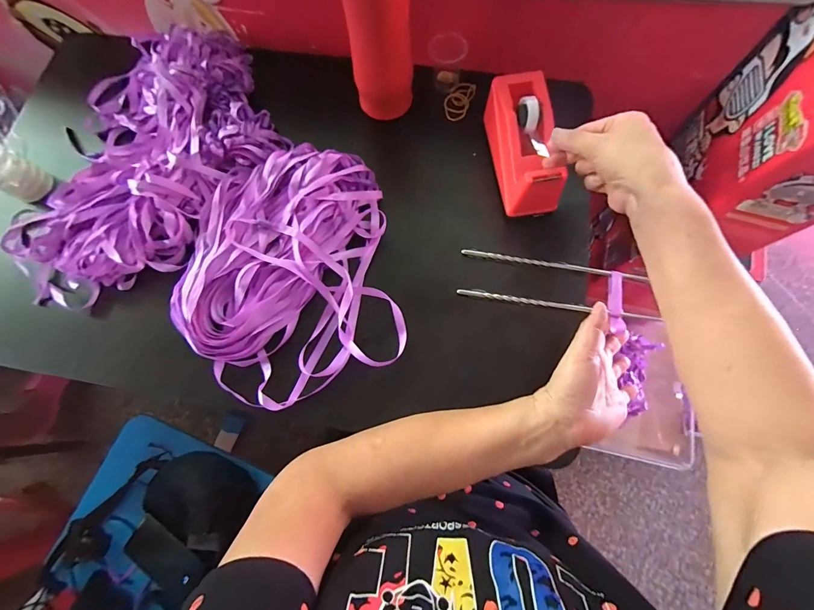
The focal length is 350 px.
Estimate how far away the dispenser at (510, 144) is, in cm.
40.5
